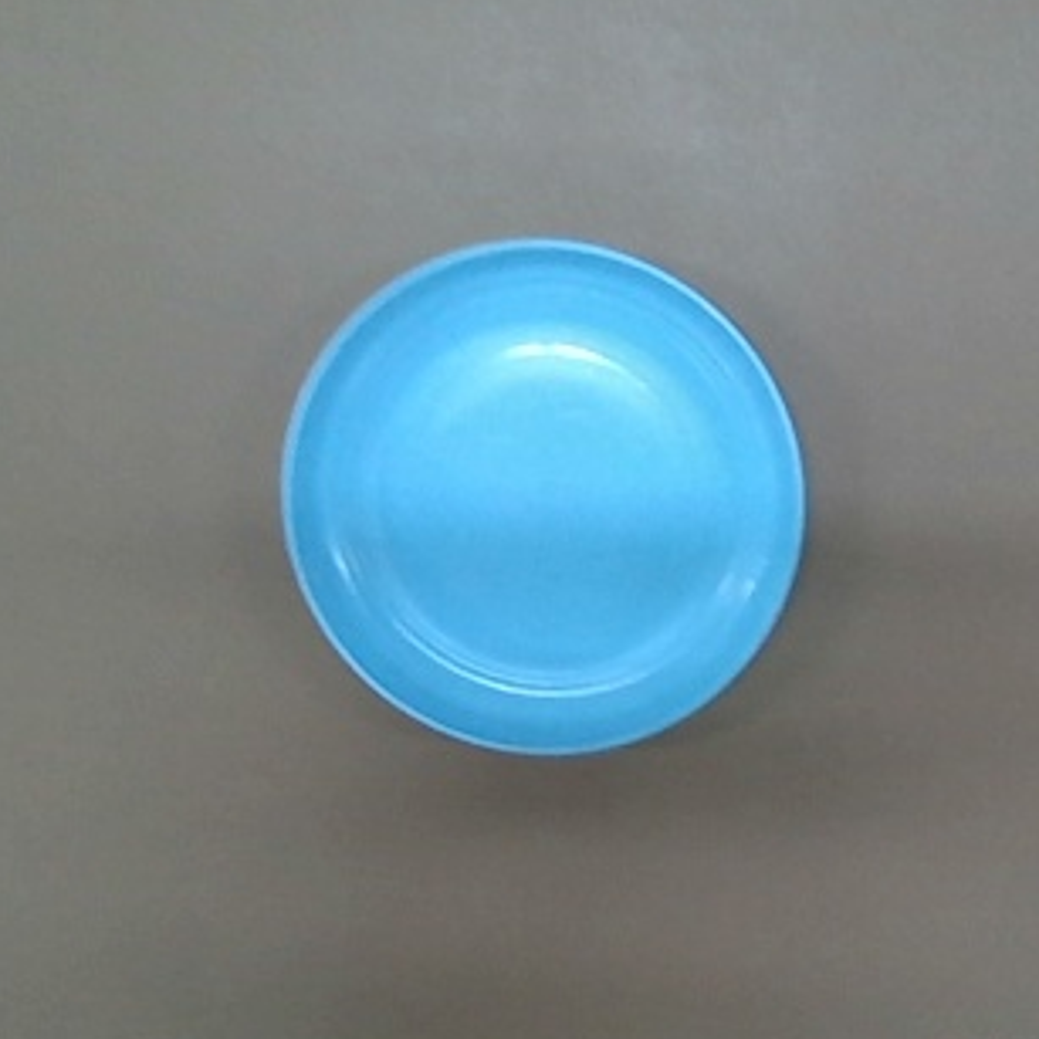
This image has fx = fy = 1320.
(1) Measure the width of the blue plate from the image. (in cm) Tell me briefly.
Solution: The span of the blue plate from edge to edge is 19.6 cm.
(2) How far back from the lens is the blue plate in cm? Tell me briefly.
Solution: From the lens, the blue plate is about 51.0 cm away.
